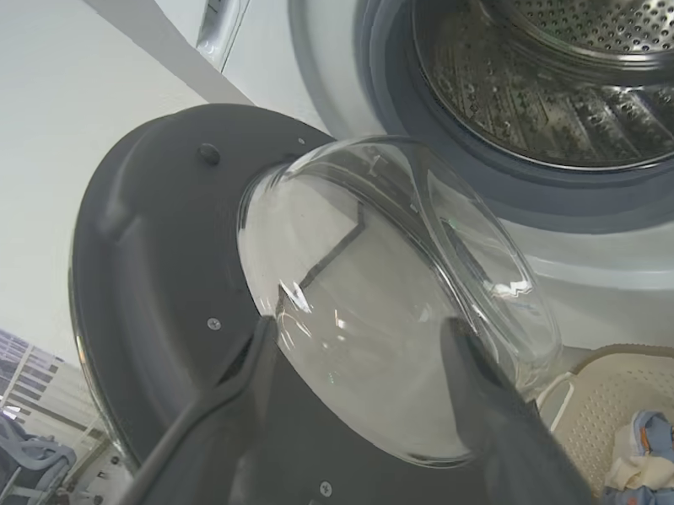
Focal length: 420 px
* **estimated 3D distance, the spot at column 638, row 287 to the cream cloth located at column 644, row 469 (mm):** 199
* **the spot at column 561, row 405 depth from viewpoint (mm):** 508
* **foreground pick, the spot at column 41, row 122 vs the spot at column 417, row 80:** spot at column 417, row 80
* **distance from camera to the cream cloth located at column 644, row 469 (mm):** 428
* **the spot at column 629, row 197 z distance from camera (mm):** 372
